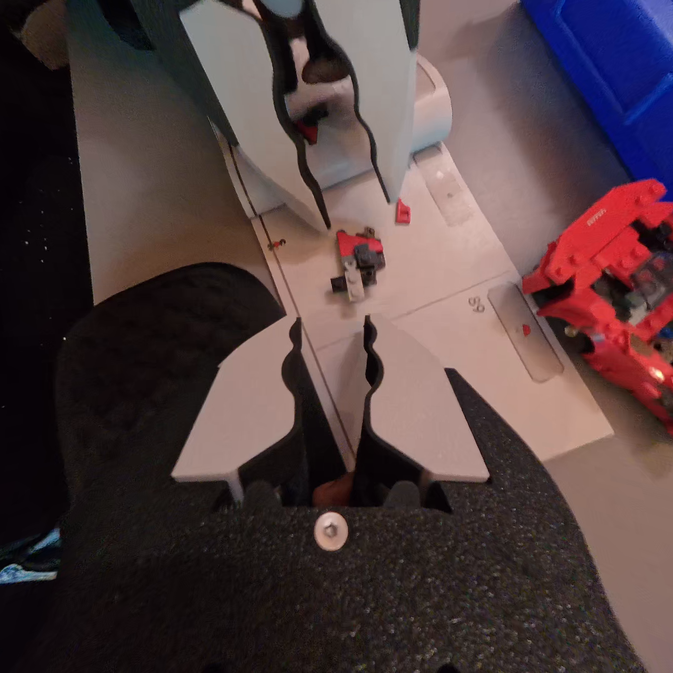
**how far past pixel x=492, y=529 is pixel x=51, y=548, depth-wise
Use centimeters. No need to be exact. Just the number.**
23

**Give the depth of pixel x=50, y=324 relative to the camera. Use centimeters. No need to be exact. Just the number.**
17

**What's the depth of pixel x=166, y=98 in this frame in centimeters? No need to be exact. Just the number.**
20

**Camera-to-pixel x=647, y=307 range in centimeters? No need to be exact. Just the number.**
12

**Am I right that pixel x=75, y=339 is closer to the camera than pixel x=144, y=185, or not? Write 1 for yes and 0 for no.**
1

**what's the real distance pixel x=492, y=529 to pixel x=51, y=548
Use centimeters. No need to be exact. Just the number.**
43

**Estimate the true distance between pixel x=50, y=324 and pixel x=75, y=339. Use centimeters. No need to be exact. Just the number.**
4

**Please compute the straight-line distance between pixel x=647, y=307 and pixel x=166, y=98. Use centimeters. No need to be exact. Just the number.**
30

